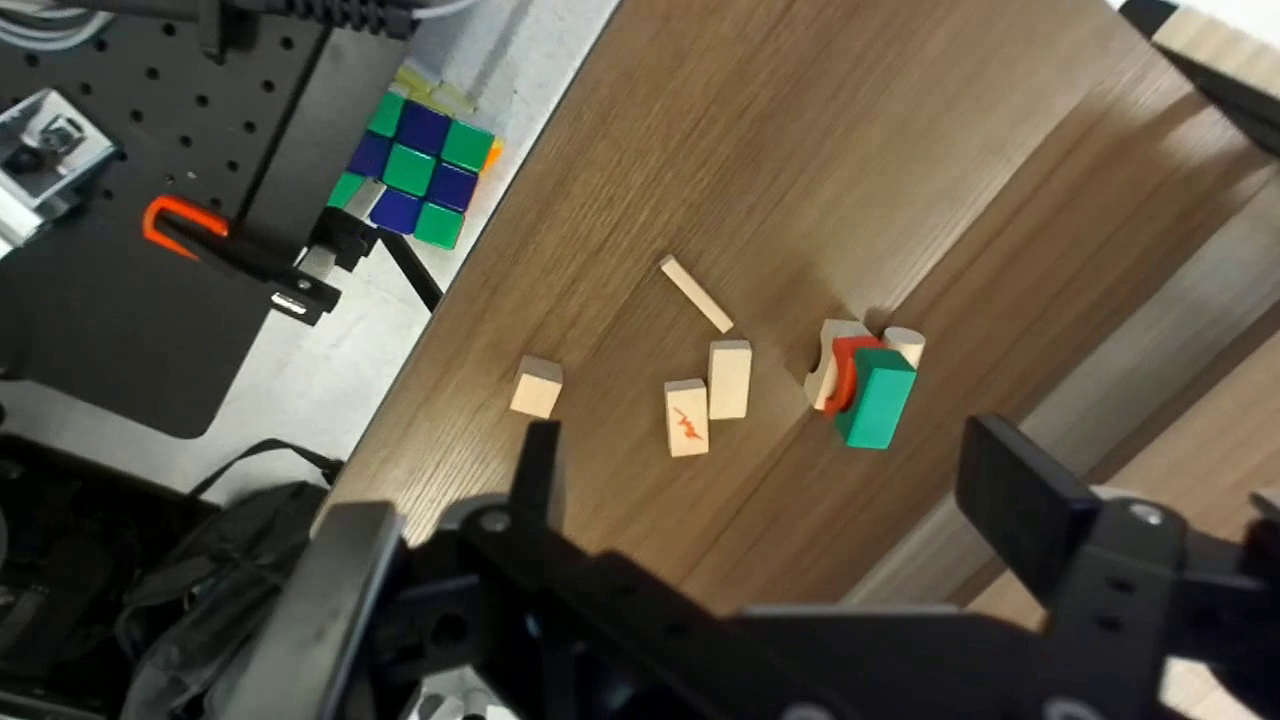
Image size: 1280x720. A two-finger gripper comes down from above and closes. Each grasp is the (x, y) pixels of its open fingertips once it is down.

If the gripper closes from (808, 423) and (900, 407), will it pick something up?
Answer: Yes

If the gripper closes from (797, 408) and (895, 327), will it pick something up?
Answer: No

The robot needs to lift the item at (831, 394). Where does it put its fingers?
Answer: [[813, 427], [917, 352]]

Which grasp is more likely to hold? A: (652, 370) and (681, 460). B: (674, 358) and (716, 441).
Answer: A

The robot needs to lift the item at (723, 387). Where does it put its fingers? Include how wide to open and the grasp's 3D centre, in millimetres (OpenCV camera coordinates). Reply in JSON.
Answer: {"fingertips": [[651, 399], [755, 390]], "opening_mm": 81, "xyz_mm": [47, 25, 560]}

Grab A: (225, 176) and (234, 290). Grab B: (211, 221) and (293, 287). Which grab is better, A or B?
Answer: A

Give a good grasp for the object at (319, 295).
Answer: [[222, 284], [285, 226]]

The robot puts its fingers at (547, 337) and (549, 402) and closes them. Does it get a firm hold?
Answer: Yes

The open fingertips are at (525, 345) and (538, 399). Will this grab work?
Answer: Yes

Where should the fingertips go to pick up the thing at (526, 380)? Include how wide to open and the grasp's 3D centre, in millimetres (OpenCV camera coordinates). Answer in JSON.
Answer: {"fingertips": [[499, 377], [573, 377]], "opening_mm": 53, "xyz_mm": [-76, 11, 530]}

